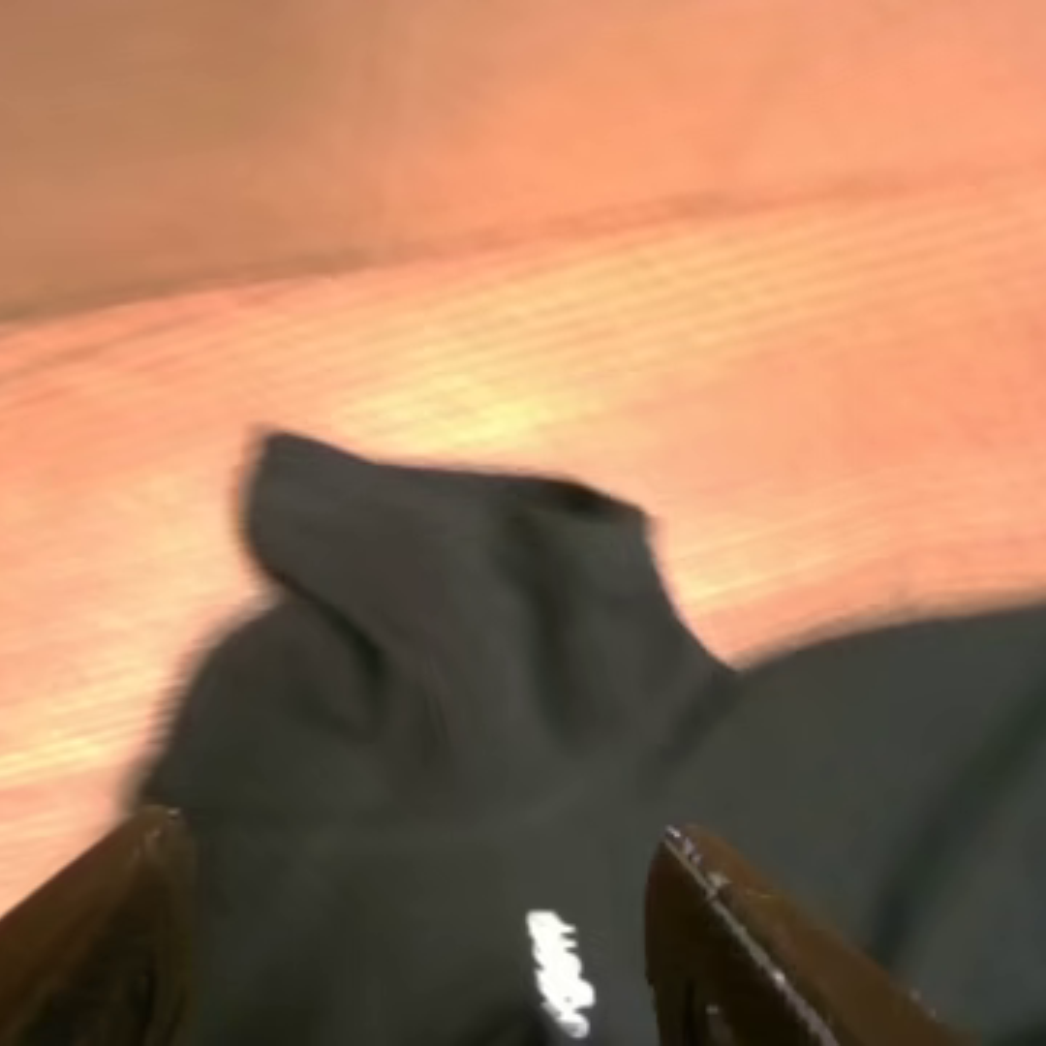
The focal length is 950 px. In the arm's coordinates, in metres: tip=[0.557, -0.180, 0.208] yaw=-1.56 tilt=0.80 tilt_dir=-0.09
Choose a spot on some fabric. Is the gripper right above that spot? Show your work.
Fabric: pixel (1035, 785)
Spot straight below the gripper: (345, 859)
Error right in the picture ~ 0.232 m
Error up in the picture ~ 0.025 m
Picture right, in the arm's axes = (cos(yaw), sin(yaw)) = (cos(-1.56), sin(-1.56)) = (0.011, -1.000)
Picture up, in the arm's axes = (-sin(yaw), cos(yaw)) = (1.000, 0.011)
Move = error right * picture right + error up * picture up = 0.232 * (0.011, -1.000) + 0.025 * (1.000, 0.011) = (0.028, -0.232) m
Target = tip + move = (0.557, -0.180) + (0.028, -0.232) = (0.585, -0.412) m
Distance to move = sqrt(0.028**2 + (-0.232)**2) = 0.234 m
Lined up (within 0.02 m)? 0.234 >= 0.02, so no
